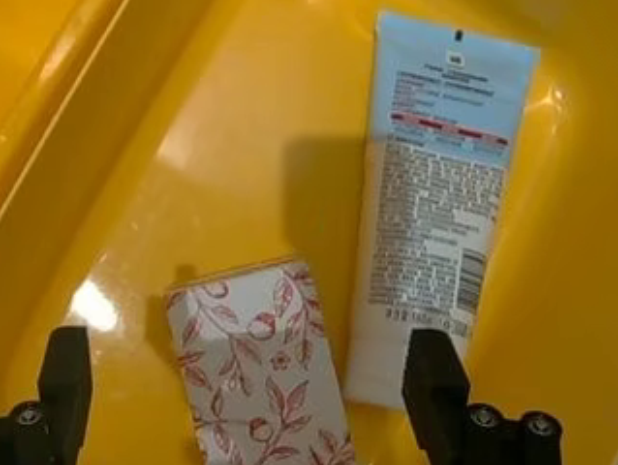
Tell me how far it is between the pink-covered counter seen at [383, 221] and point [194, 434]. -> I can't tell, because I don't see any pink-covered counter.
